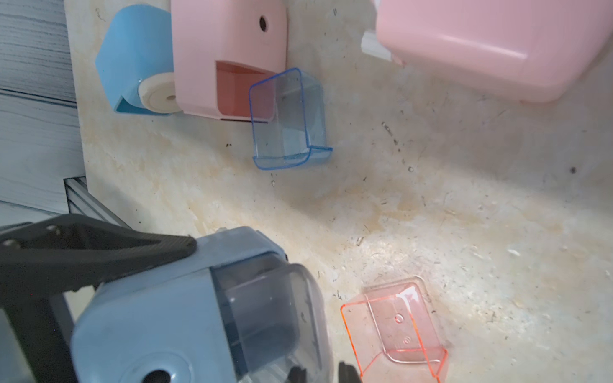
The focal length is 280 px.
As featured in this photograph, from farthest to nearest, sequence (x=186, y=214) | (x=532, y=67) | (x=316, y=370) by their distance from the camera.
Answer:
(x=186, y=214) → (x=316, y=370) → (x=532, y=67)

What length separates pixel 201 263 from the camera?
4.66 inches

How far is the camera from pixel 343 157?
0.20 metres

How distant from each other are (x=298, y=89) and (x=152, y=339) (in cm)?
16.8

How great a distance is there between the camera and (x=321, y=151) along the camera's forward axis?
19.9 cm

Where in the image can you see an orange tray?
(398, 346)

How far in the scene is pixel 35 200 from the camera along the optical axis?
534 mm

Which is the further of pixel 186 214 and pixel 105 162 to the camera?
pixel 105 162

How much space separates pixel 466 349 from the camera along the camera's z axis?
0.17 meters

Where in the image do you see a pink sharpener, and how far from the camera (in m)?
[228, 45], 0.175 m

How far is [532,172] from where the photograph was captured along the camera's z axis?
0.13m

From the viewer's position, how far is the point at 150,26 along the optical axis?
0.799ft

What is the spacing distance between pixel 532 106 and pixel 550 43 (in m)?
0.07

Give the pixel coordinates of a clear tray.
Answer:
(276, 320)

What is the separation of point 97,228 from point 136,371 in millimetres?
83

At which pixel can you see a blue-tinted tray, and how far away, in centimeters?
[288, 119], 21.7 centimeters

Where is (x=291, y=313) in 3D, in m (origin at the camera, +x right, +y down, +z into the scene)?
(-0.006, 0.048, 0.115)

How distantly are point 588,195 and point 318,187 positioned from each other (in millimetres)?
154

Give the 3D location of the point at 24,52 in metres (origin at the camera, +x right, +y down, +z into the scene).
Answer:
(-0.433, -0.199, 0.480)

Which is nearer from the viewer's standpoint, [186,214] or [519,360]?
[519,360]

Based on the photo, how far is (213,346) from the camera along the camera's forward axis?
10.0 cm
